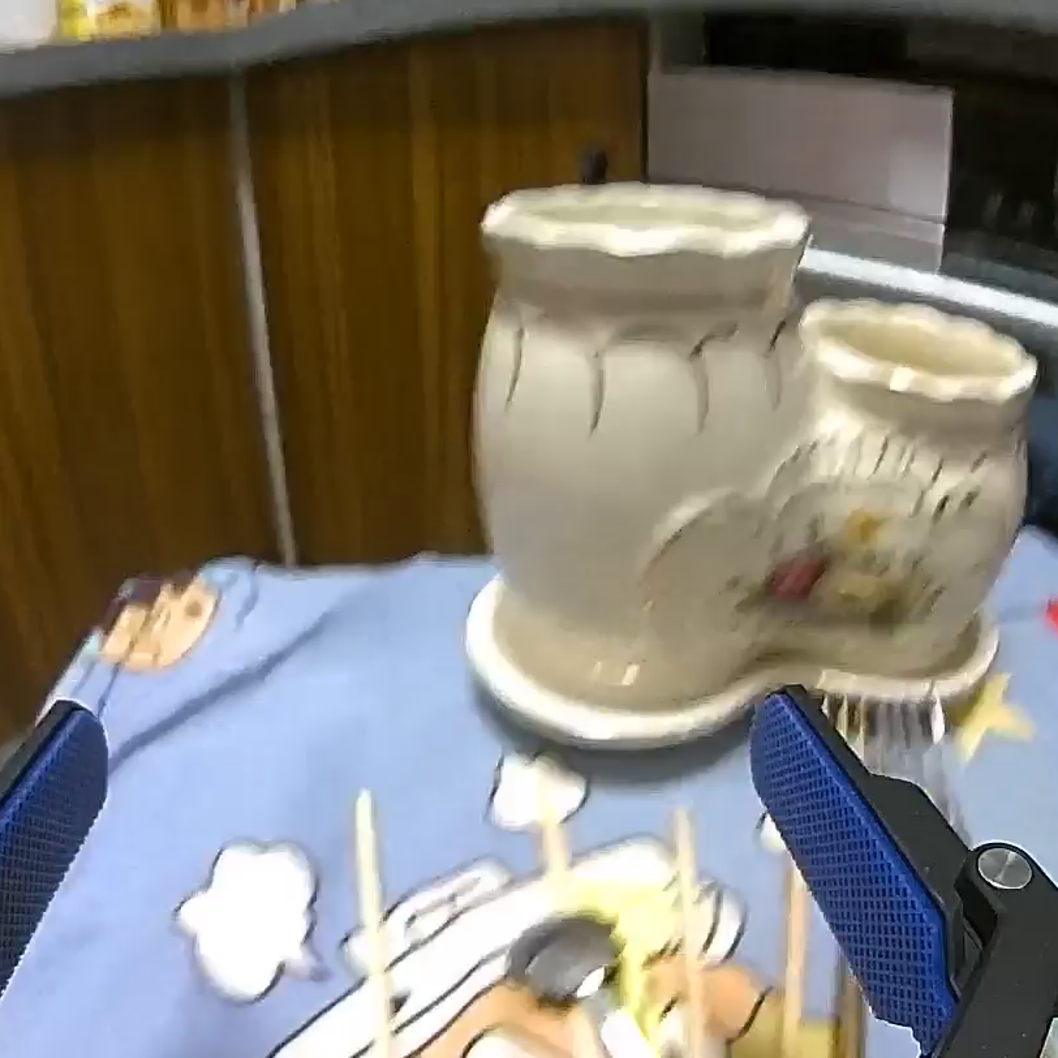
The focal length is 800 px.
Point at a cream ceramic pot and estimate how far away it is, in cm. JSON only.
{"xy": [629, 387], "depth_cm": 17.2}
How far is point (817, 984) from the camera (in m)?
0.15
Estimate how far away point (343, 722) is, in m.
0.24
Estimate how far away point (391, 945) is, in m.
0.17
